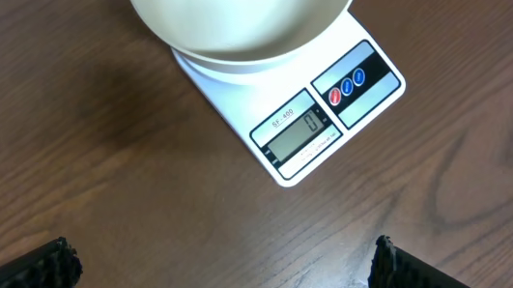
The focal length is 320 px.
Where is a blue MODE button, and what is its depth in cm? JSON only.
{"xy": [357, 73], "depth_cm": 28.9}
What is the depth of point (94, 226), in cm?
29.9
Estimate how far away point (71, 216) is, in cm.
30.1
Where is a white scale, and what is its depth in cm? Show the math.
Pixel: (296, 107)
Edges: (228, 122), (354, 18)
Size in pixels = sqrt((354 - 228)^2 + (122 - 18)^2) = 163 px
Actual size ≈ 15.4 cm
Distance = focal length * actual size / size in pixels = 320 * 15.4 / 163 = 30.2 cm
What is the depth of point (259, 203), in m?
0.294
